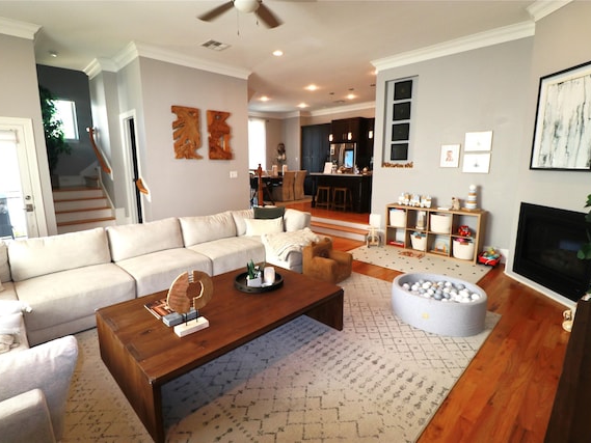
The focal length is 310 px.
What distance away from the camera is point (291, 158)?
10962 mm

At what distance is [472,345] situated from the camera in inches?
95.7

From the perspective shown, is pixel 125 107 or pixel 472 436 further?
pixel 125 107

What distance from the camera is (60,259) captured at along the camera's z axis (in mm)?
2794

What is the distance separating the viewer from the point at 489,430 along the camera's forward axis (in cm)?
168

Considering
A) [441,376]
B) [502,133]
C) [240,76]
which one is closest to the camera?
[441,376]

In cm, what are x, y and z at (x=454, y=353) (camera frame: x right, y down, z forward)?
(118, 98, 234)

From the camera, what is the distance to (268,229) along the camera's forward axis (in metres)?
4.13

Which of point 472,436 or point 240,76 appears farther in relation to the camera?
point 240,76

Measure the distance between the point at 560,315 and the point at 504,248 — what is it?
5.21 ft

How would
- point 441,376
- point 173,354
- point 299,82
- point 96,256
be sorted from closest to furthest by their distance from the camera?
point 173,354 → point 441,376 → point 96,256 → point 299,82

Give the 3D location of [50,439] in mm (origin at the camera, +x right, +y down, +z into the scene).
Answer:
(-887, 788, 1087)

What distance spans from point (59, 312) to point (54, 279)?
40 centimetres

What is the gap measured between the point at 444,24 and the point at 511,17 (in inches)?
27.9

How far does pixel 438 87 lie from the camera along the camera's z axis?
182 inches

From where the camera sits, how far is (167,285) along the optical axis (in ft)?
9.74

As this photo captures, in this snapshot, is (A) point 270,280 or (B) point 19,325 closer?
(B) point 19,325

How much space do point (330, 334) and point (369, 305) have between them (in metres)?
0.67

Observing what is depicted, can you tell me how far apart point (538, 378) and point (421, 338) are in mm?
735

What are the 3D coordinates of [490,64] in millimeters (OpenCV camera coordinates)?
(2567, -2067, 4158)

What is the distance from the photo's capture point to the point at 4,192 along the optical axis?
3.70m

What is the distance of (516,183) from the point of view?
13.2ft

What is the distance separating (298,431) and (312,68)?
5.32 meters
